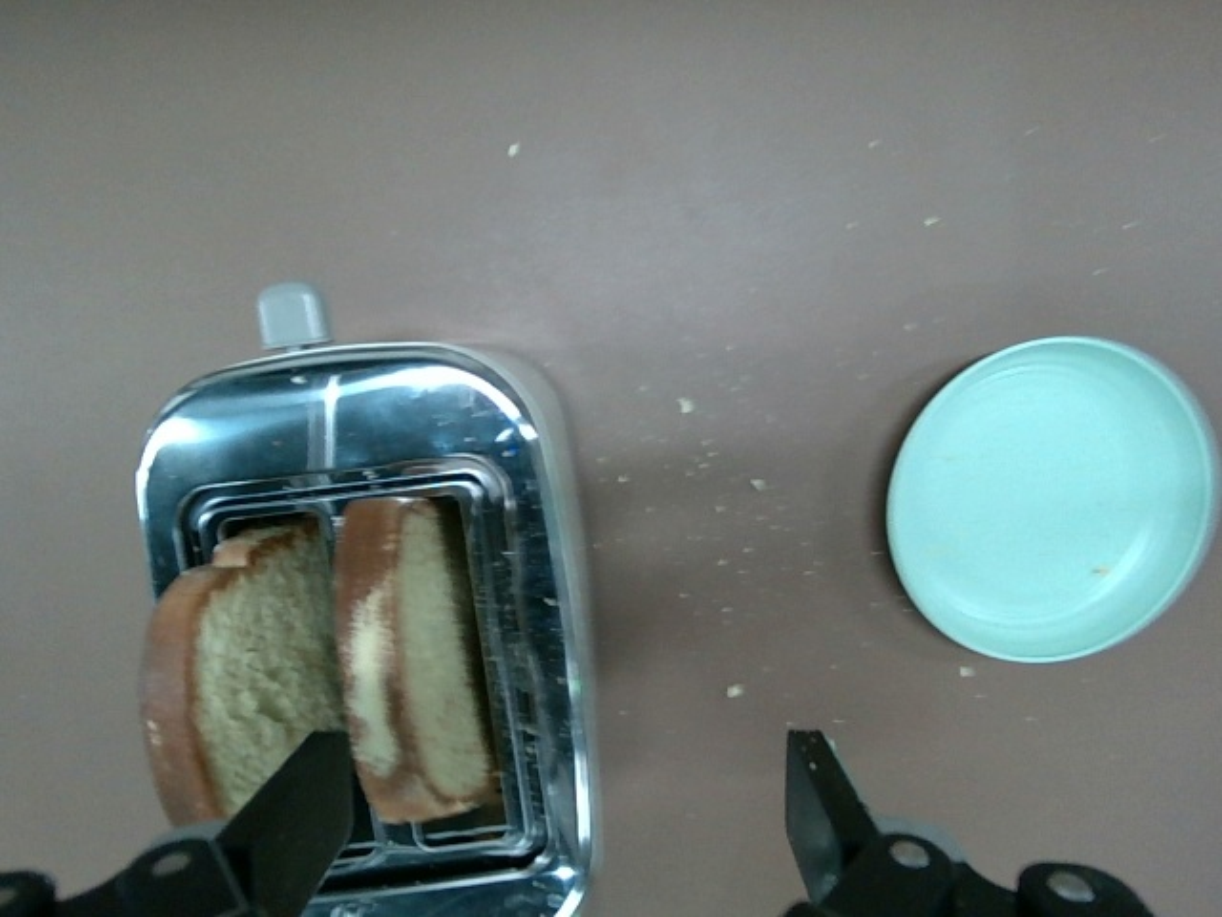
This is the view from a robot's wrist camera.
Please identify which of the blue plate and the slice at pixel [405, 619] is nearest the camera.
the slice

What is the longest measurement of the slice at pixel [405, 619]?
11.1 cm

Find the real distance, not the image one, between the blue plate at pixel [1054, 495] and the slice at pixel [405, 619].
40.5 cm

